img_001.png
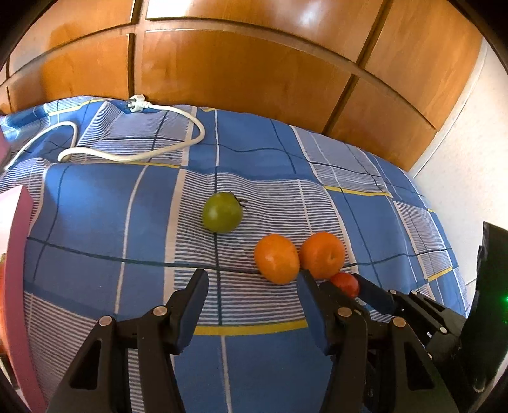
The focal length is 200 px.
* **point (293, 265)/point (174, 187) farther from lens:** point (174, 187)
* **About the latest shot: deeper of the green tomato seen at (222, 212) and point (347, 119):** point (347, 119)
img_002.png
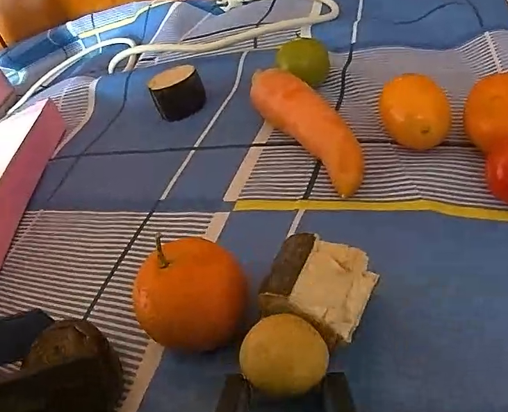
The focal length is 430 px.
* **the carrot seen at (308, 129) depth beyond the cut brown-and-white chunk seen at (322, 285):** 80 millimetres
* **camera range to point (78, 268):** 195 millimetres
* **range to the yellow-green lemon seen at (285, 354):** 105 millimetres
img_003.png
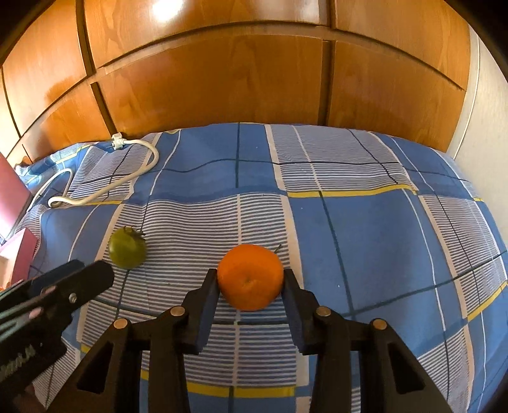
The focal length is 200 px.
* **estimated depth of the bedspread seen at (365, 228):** 144 millimetres
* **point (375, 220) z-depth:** 147 millimetres
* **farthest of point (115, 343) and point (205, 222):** point (205, 222)
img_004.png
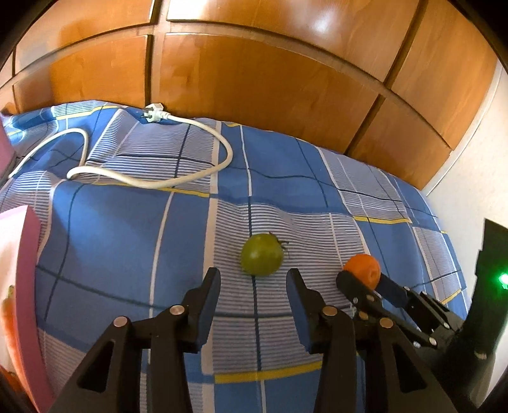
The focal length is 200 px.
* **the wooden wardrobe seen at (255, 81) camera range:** 238 millimetres
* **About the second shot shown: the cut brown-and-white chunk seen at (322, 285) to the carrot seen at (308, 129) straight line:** 99 millimetres
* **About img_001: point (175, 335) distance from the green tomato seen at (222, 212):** 100 millimetres
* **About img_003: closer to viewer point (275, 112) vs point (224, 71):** point (224, 71)
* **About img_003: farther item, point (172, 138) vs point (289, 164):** point (172, 138)
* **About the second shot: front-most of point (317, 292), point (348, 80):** point (317, 292)
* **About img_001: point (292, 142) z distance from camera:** 275 millimetres
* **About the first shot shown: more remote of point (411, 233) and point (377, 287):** point (411, 233)
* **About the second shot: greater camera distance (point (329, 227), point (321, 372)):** point (329, 227)
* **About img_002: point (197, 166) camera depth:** 227 millimetres
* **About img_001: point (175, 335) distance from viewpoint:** 63 millimetres
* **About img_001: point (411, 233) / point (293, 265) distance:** 263 millimetres
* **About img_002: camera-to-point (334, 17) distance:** 317 millimetres
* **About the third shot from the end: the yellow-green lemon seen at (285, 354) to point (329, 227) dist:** 72 millimetres
